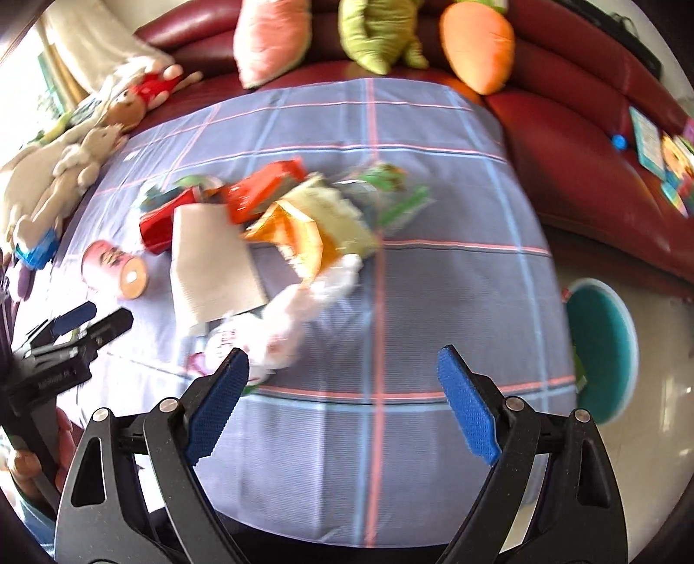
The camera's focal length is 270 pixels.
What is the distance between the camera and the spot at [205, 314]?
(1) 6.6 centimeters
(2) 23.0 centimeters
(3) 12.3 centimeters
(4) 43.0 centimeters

2

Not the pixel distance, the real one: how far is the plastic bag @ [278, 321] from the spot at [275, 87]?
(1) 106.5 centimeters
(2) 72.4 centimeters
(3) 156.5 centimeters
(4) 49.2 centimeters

2

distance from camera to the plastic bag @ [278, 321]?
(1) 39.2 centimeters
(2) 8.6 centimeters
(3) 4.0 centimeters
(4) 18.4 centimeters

4

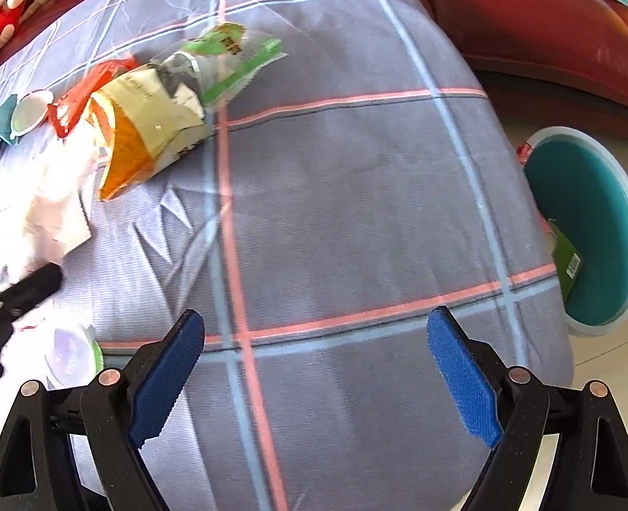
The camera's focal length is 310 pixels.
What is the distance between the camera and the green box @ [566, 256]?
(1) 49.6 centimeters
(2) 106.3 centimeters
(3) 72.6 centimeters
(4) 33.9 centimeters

4

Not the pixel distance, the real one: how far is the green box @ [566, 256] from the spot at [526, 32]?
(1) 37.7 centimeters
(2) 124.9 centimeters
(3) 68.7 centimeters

1

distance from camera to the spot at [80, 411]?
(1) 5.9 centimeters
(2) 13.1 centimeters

1

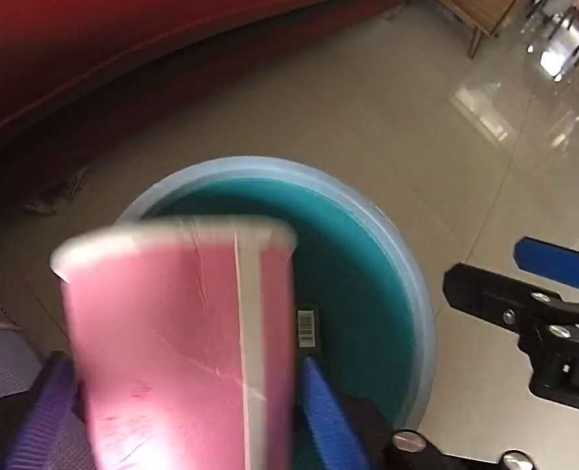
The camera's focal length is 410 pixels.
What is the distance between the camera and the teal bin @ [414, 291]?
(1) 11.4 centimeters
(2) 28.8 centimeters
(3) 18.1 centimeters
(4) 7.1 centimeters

2

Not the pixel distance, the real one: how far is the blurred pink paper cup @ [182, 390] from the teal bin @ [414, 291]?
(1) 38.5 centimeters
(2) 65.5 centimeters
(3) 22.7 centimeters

3

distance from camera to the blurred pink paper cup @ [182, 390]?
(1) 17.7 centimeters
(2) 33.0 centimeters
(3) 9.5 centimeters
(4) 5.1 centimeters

3

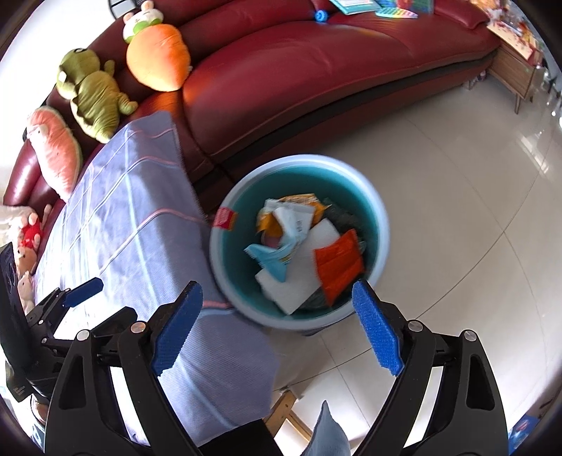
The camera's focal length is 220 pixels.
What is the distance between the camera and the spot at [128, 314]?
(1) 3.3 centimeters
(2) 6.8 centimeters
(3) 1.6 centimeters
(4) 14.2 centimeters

4

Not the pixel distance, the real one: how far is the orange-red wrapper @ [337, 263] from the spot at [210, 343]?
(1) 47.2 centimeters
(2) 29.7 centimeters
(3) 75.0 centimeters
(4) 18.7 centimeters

4

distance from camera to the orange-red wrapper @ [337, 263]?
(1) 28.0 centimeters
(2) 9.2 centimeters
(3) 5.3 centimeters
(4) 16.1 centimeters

1

